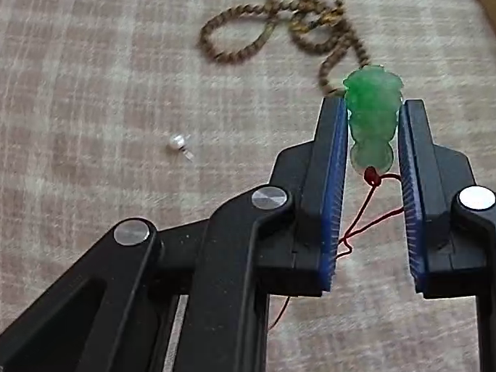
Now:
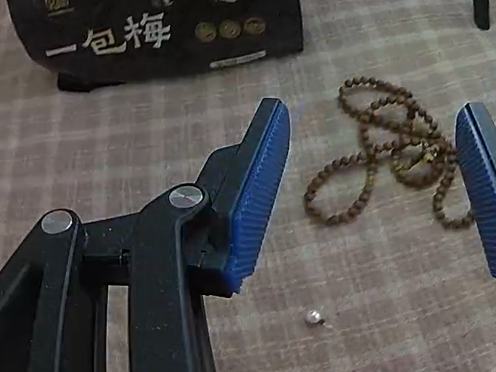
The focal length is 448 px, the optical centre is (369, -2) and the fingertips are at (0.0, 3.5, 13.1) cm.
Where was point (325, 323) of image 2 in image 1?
[185, 152]
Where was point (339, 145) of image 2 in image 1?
out of view
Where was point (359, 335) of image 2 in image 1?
[215, 173]
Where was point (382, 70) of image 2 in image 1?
out of view
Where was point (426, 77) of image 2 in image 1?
out of view
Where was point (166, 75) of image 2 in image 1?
out of view
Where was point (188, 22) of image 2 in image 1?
out of view
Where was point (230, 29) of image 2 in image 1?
out of view
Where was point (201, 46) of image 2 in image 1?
out of view
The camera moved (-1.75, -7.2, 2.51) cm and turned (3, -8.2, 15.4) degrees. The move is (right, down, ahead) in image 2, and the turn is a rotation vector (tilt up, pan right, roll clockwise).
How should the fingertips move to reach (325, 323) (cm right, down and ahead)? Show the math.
Match in image 1: (185, 152)
Lens distortion: too large to triangulate
Depth ≈ 21.7 cm
Right of the camera ≈ -2.7 cm
Down from the camera ≈ 19.6 cm
Offset = (right, down, depth) - fingertips = (-2.7, 19.6, 21.7) - (0.0, 3.5, 13.1) = (-2.7, 16.1, 8.6) cm
Between the fingers? no
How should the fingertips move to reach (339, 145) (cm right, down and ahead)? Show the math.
Match in image 1: out of view, so can't triangulate
Depth ≈ 31.2 cm
Right of the camera ≈ -2.2 cm
Down from the camera ≈ 10.7 cm
Offset = (right, down, depth) - fingertips = (-2.2, 10.7, 31.2) - (0.0, 3.5, 13.1) = (-2.2, 7.2, 18.1) cm
Between the fingers? no
